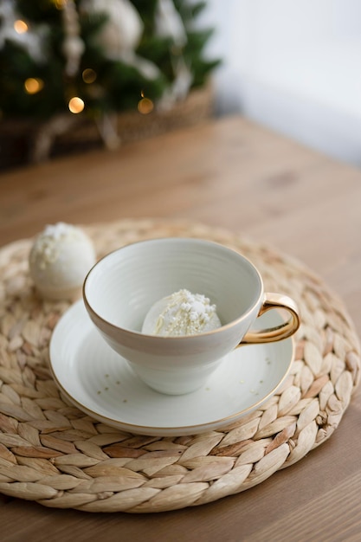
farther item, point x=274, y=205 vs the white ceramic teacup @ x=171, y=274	point x=274, y=205
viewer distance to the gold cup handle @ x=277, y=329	21.3 in
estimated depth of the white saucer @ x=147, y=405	21.0 in
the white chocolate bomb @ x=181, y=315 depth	21.0 in
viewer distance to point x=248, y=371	21.9 in
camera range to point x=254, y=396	21.0 in
